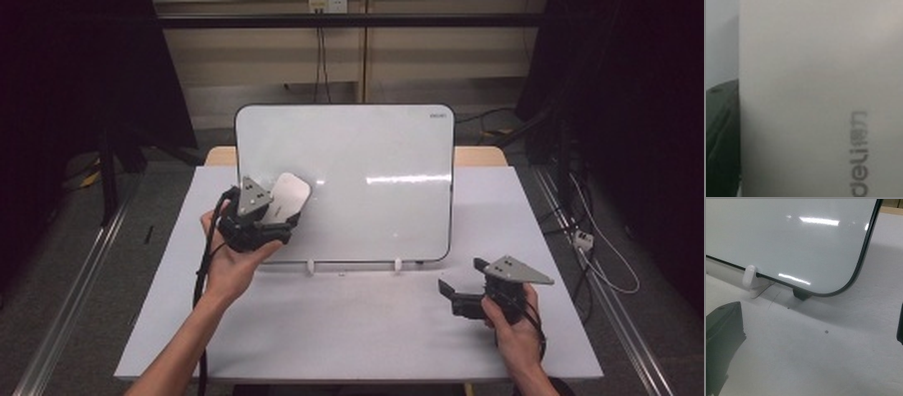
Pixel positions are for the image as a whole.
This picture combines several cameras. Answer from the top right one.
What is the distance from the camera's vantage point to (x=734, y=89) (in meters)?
0.094

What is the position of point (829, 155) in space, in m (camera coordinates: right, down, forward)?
(0.007, 0.014, 0.091)

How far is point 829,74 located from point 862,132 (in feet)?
0.055

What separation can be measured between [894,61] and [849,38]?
0.013 m

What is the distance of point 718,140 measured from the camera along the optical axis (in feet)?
0.253

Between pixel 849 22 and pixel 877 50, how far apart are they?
0.010 m

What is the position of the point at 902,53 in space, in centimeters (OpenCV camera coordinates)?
(2.6, -1.2, 9.2)

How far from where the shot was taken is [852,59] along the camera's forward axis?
9.1 centimetres

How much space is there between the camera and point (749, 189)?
0.091 m

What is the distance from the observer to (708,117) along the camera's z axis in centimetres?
8.0

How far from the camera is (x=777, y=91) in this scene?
0.297 ft

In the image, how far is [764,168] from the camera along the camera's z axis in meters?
0.091

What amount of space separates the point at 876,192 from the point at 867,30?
42 mm

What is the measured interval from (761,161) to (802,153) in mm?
10

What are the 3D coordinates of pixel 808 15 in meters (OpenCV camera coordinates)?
(0.001, -0.021, 0.091)

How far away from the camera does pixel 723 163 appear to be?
8.0 centimetres

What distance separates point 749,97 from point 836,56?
0.024 meters

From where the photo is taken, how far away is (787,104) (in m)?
0.090
